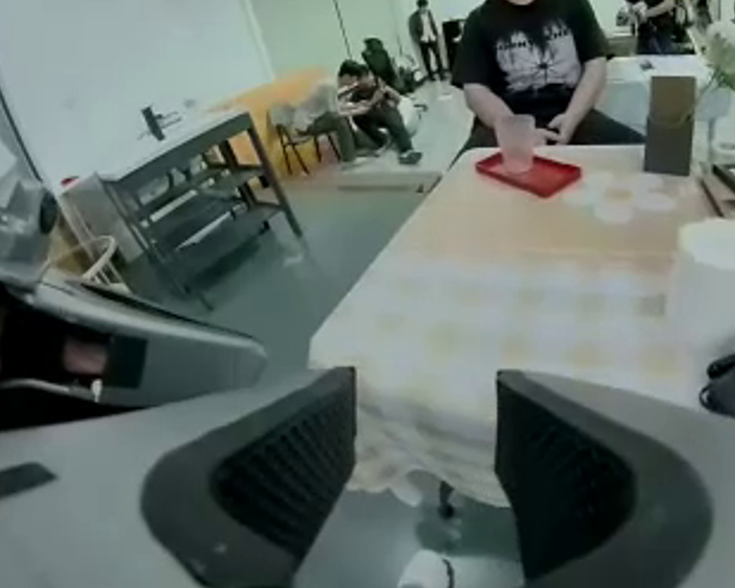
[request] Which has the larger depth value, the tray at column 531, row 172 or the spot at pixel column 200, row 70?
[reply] The spot at pixel column 200, row 70
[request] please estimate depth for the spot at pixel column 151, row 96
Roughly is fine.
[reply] 2.4 m
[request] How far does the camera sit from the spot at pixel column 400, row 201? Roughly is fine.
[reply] 2.1 m
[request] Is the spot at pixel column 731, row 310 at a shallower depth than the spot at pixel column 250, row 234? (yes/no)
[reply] Yes
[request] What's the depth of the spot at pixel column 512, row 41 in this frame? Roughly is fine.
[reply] 0.9 m
